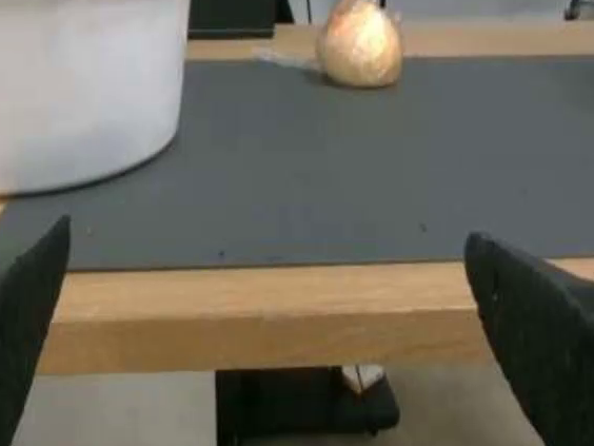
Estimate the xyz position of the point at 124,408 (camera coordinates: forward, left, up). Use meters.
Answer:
(1.054, 0.371, -0.300)

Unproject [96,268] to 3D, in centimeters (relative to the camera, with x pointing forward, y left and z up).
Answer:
(25.0, 10.3, -1.7)

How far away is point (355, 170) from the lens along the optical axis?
358 mm

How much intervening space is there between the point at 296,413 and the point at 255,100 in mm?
917

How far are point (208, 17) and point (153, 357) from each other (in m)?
0.543

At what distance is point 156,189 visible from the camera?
31.9cm

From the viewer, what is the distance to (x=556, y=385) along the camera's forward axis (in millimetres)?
99

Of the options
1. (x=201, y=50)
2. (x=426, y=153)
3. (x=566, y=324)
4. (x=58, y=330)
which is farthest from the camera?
(x=201, y=50)

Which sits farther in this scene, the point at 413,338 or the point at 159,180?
the point at 159,180

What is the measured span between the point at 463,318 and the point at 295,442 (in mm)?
1084

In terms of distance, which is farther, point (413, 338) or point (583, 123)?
point (583, 123)

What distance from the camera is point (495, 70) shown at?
0.604 metres

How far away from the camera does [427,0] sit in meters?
3.095

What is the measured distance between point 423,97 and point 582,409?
17.05 inches

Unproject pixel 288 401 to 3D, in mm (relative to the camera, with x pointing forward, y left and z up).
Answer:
(1304, 26, -341)

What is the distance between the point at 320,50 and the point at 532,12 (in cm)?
309.5

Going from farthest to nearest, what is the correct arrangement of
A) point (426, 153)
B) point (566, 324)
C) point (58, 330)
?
1. point (426, 153)
2. point (58, 330)
3. point (566, 324)

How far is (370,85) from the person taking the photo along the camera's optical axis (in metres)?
0.510

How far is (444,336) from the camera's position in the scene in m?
0.251

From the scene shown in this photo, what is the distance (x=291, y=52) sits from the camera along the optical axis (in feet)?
2.159

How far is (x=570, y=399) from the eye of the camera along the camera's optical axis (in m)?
0.096

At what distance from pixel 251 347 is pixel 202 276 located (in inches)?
1.47
